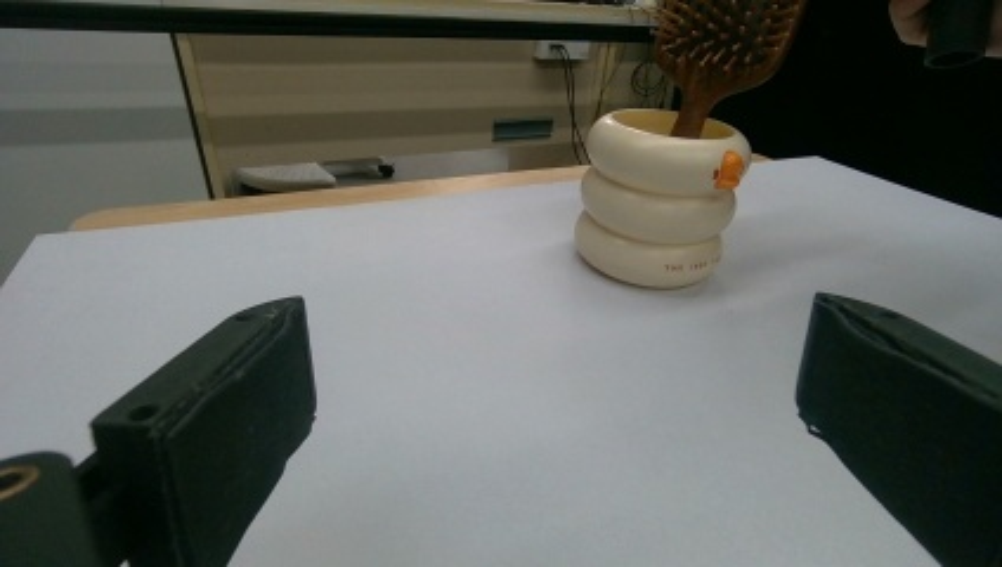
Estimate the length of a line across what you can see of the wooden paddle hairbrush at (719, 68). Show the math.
Actual size ≈ 6.9 cm
Edge pixels: (660, 68), (778, 68)
Apparent size = 778 − 660 = 118 px
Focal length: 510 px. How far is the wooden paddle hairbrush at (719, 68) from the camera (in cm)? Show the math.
Distance = focal length × actual size / apparent size = 510 × 6.9 / 118 = 29.8 cm
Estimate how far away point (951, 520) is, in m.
0.07
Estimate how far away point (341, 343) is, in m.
0.27
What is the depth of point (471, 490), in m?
0.20
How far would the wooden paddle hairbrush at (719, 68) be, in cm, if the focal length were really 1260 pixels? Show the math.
Distance = focal length × actual size / apparent size = 1260 × 6.9 / 118 = 73.7 cm
